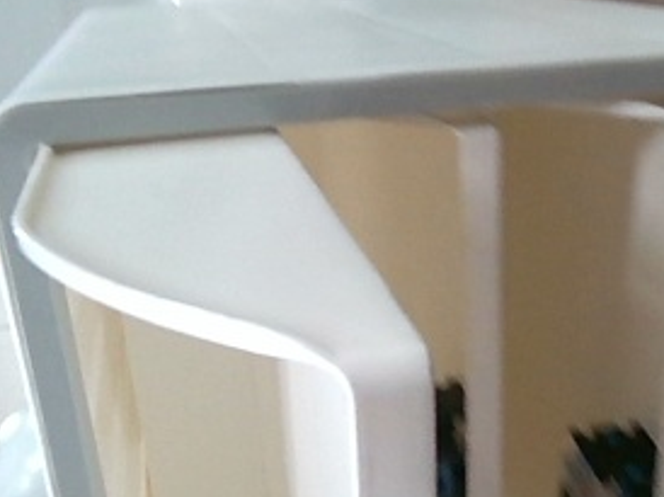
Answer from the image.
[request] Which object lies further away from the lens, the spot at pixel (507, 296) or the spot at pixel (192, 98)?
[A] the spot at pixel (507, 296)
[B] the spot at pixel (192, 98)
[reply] A
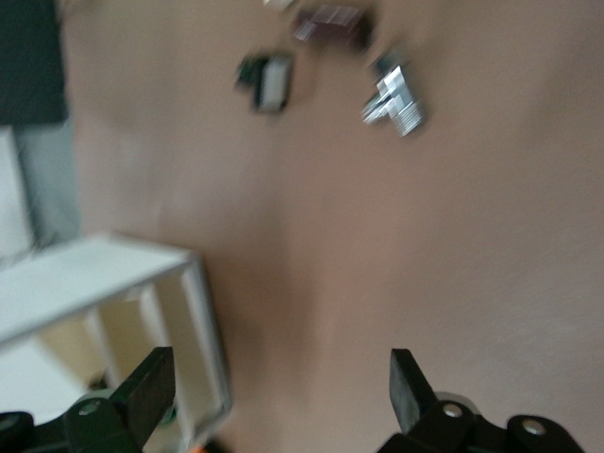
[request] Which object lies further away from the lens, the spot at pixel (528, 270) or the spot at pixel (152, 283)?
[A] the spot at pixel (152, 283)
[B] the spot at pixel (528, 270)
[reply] A
